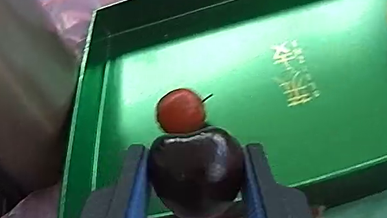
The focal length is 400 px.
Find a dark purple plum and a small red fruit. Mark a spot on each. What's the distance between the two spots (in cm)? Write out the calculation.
Dark purple plum: pixel (195, 171), depth ≈ 10.3 cm
Small red fruit: pixel (181, 110), depth ≈ 24.8 cm
Offset across the image ≈ 0.9 cm
Depth offset = 24.8 - 10.3 = 14.5 cm
Total distance = √(offset across the image² + depth offset²) = √(0.9² + 14.5²) = 14.5 cm
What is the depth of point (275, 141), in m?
0.24
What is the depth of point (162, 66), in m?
0.33
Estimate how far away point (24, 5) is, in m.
0.24
